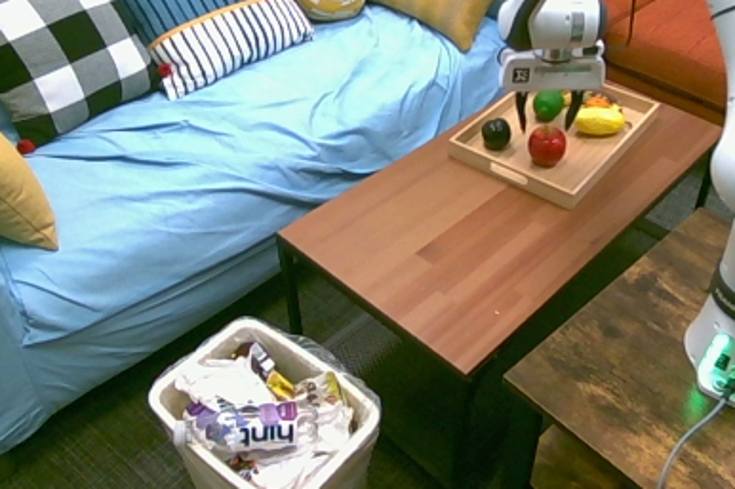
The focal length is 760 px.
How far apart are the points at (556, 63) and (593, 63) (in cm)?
7.0
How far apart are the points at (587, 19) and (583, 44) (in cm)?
4.5
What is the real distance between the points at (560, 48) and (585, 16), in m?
0.07
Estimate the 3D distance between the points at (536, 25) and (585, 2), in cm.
10.3
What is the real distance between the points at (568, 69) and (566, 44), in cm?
16.4
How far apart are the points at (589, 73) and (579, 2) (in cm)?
20.7
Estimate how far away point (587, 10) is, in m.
1.25
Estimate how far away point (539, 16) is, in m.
1.20
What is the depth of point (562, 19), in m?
1.24
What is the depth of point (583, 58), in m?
1.39
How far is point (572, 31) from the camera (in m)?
1.25
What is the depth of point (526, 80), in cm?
142.8
